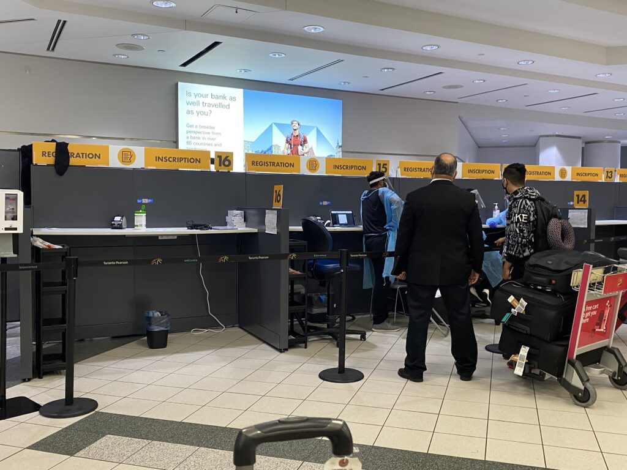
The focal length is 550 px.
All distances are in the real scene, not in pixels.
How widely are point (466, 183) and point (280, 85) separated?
338 cm

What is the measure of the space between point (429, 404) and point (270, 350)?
161cm

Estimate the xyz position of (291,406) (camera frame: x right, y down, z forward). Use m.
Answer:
(-0.13, 1.00, 3.22)

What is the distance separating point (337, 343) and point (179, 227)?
1.82 meters

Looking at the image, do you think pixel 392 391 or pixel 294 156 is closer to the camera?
pixel 392 391

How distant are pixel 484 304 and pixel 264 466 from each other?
4111 millimetres

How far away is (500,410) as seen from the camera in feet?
10.5

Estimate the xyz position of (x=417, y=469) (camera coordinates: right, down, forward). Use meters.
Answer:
(0.47, 1.04, 2.46)

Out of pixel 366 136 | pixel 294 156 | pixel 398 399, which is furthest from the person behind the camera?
pixel 366 136

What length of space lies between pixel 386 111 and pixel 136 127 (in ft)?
13.7

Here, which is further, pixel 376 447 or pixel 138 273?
pixel 138 273

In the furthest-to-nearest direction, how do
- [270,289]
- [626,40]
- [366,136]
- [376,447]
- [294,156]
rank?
[366,136] > [626,40] > [294,156] > [270,289] > [376,447]

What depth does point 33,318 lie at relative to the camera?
158 inches

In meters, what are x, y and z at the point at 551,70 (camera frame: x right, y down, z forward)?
(3.46, -2.38, 7.99)

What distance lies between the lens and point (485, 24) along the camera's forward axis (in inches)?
266

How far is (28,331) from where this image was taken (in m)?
3.68

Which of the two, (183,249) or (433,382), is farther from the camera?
(183,249)

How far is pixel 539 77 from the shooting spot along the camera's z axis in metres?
8.20

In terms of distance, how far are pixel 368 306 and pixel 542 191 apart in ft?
10.2

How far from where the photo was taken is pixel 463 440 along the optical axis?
2.76m

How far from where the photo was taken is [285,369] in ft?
13.1

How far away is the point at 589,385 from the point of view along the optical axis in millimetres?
3221

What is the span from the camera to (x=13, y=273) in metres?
5.03
